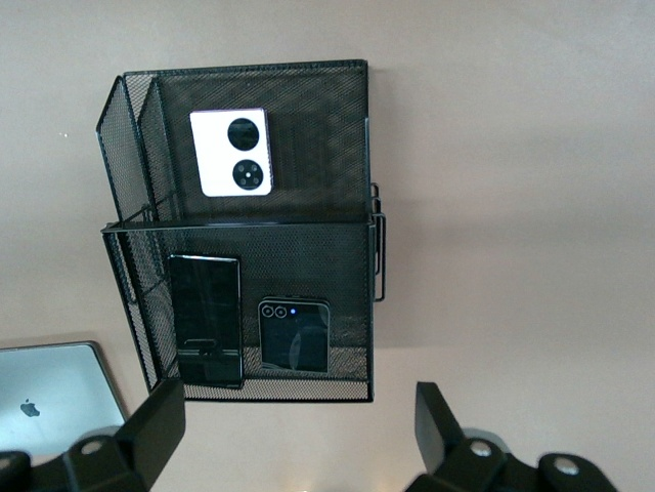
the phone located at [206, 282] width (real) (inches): 2.8
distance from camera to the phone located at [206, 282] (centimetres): 40.4
